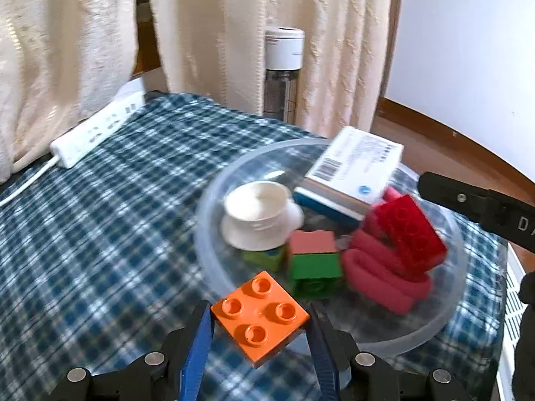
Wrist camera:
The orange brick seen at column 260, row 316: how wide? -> about 30 mm
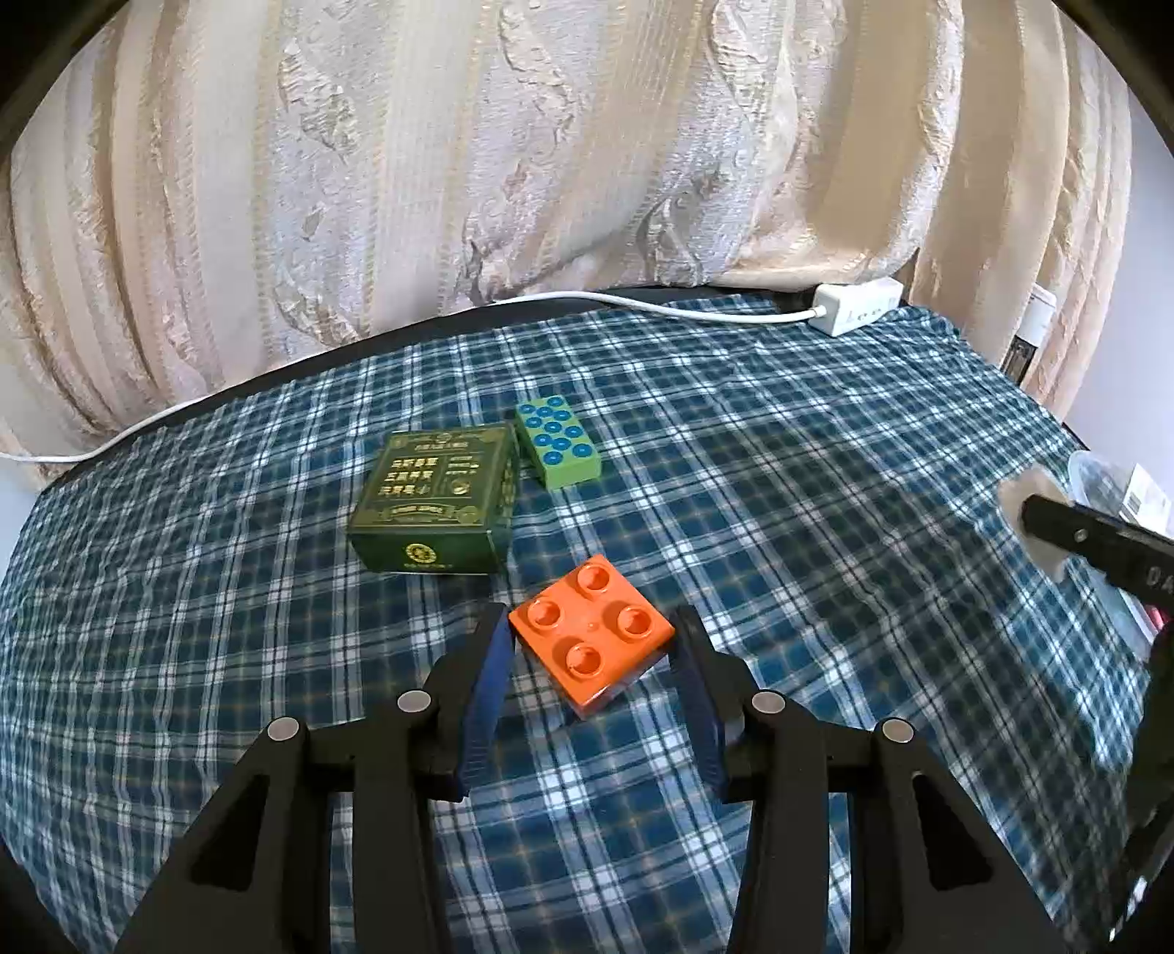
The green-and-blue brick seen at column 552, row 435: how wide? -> about 32 mm
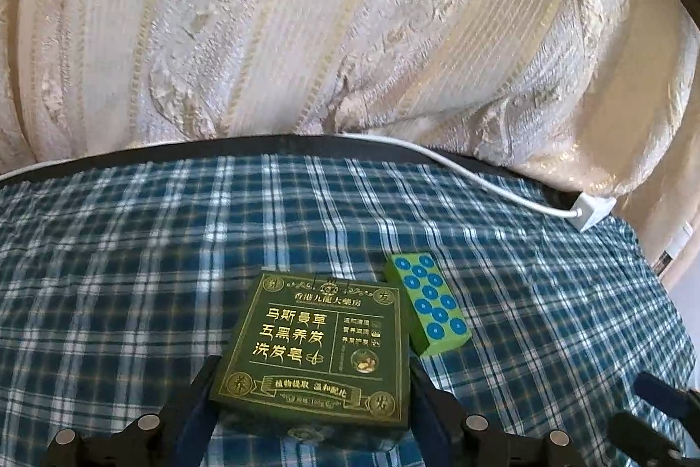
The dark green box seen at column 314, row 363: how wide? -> about 63 mm
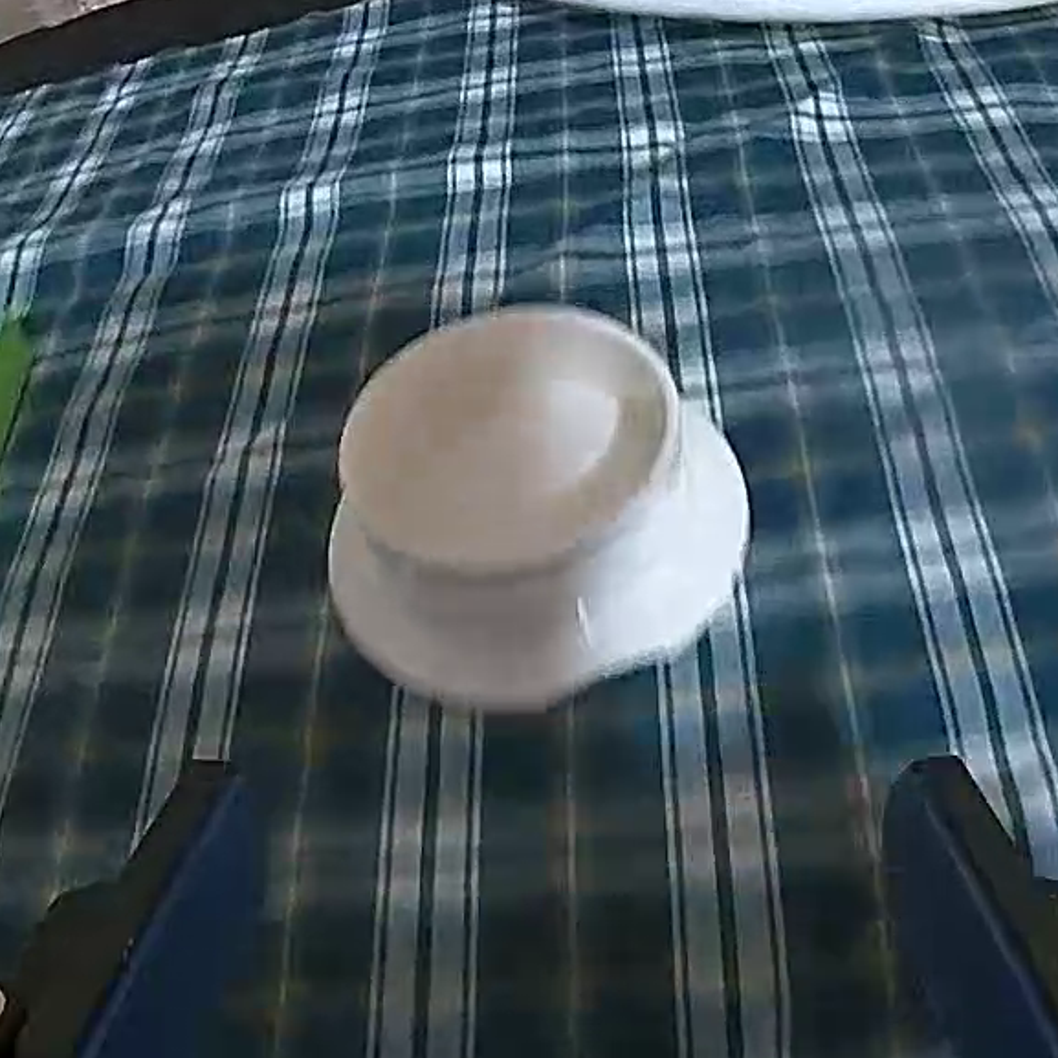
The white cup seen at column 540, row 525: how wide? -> about 64 mm
